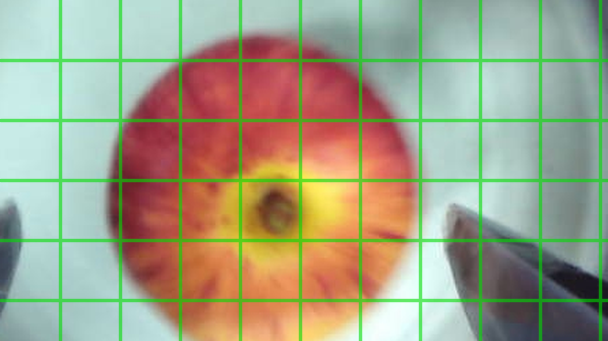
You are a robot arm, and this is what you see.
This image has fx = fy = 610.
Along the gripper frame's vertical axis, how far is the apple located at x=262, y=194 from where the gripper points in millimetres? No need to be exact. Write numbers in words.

Up: thirteen millimetres.

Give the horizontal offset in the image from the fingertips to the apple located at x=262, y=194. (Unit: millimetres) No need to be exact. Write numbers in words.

Right: five millimetres.

